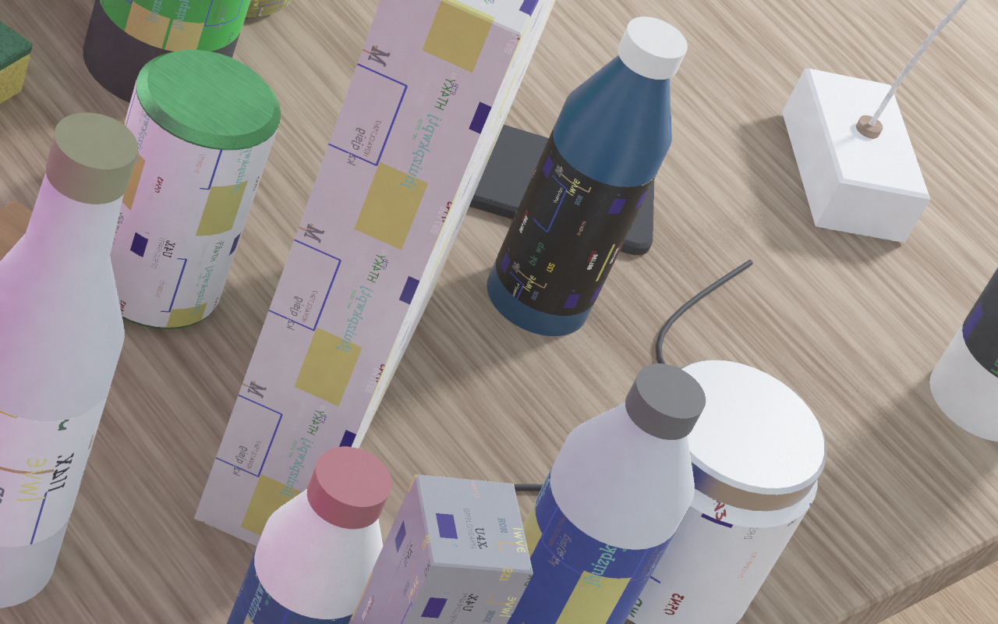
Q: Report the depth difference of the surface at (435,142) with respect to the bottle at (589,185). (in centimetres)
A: -25.2 cm
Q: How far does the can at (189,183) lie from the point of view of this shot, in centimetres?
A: 106.4 cm
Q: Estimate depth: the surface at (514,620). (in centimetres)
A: 103.4 cm
